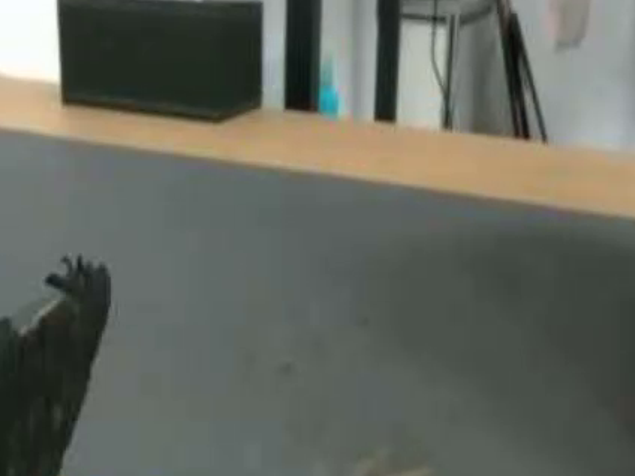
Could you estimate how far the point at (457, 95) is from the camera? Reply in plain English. The z-distance from the camera to the point at (457, 95) is 214.1 cm.
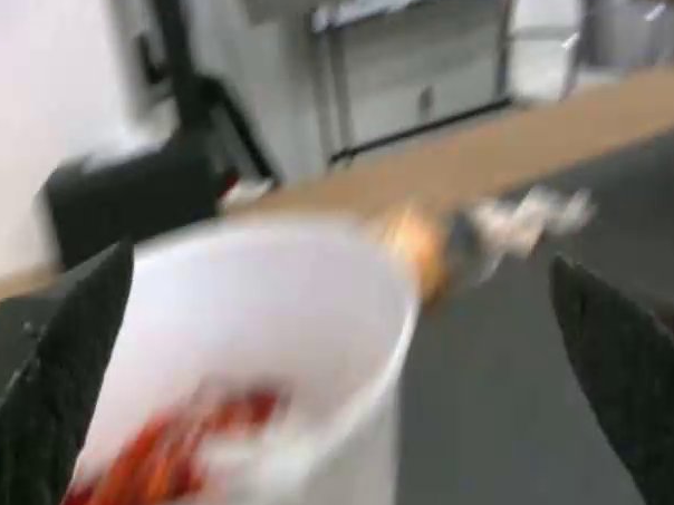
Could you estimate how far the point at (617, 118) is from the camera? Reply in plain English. The z-distance from the camera to the point at (617, 118) is 76.7 cm.
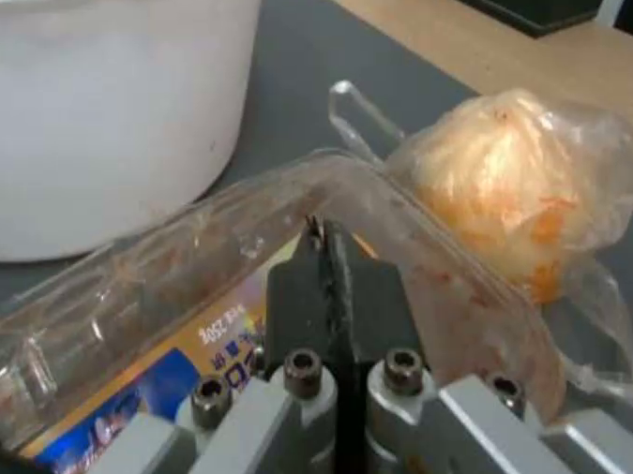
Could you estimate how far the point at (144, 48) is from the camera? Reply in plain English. The z-distance from the camera to the point at (144, 48) is 16.2 cm.
